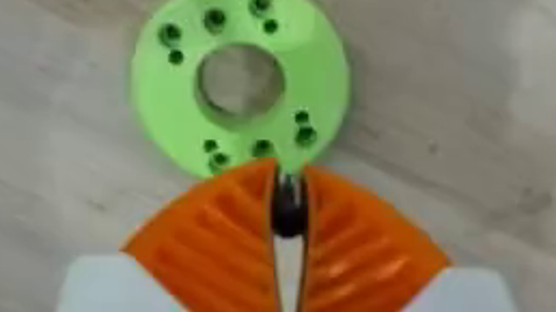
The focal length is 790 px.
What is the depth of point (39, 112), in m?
0.349
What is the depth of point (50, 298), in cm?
38.2
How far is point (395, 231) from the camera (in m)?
0.172
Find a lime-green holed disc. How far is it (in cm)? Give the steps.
Pixel: (235, 9)
Edges: (132, 75), (348, 75)
Size in the image = 348 - 132 = 216 px
Actual size ≈ 8.8 cm
Depth = focal length × actual size / size in the image = 790 × 8.8 / 216 = 32.2 cm
